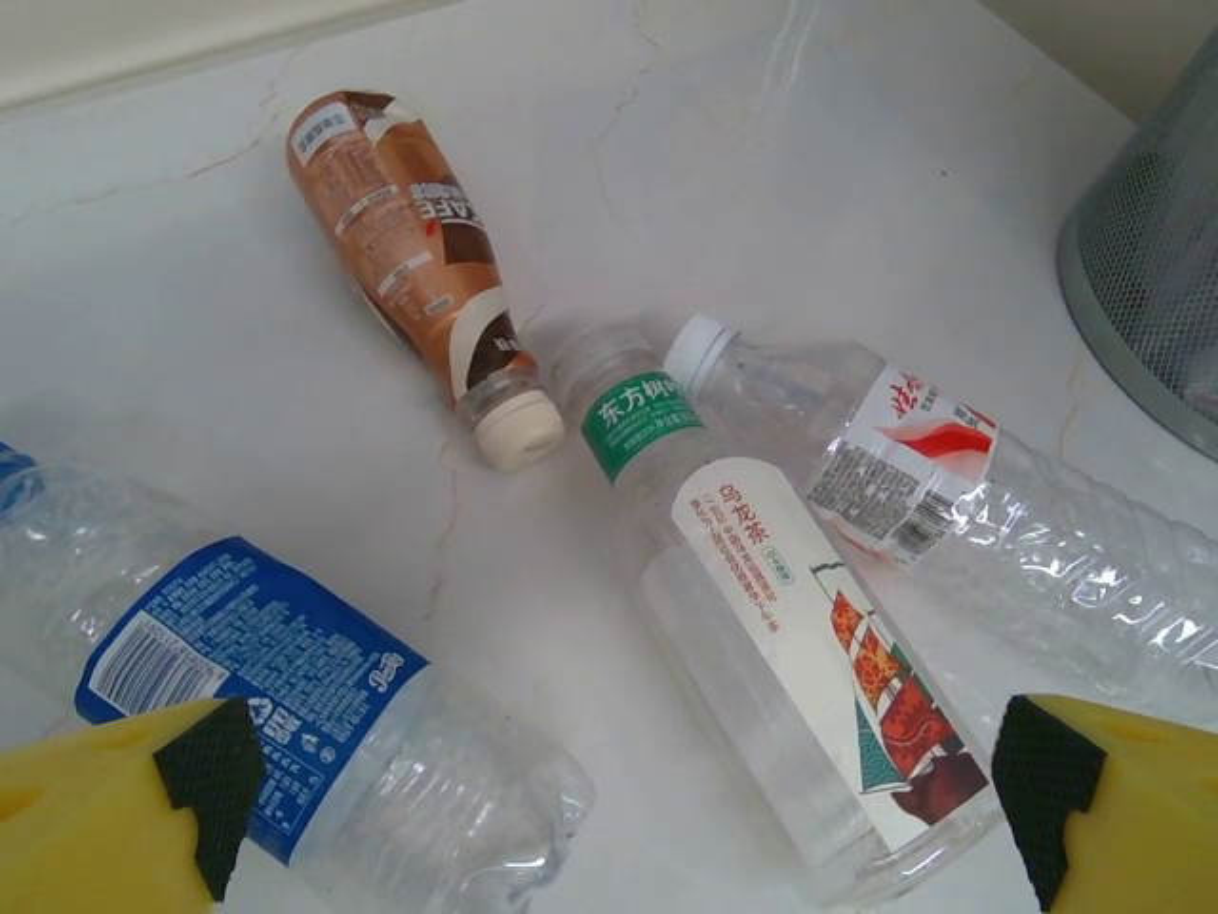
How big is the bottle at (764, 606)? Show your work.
Real span ≈ 19.8 cm
Opposite edges: (598, 329), (925, 875)
Span in pixels = √((925 - 598)² + (875 - 329)²) = 636 px
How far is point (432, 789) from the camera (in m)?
0.20
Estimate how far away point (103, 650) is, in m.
0.20
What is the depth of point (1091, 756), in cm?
7.5
